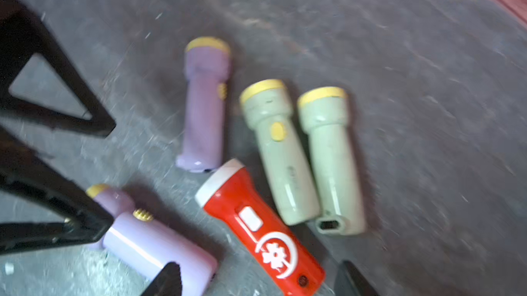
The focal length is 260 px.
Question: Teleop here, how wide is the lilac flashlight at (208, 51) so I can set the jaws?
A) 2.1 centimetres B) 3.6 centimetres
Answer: B) 3.6 centimetres

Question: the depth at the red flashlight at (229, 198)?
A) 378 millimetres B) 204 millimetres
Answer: B) 204 millimetres

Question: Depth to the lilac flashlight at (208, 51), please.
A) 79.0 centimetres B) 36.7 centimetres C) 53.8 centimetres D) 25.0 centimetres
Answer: D) 25.0 centimetres

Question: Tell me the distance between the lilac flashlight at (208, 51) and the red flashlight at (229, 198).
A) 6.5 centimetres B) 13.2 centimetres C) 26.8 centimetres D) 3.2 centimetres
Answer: B) 13.2 centimetres

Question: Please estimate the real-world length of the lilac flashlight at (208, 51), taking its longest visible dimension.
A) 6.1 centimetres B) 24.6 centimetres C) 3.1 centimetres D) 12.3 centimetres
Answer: D) 12.3 centimetres

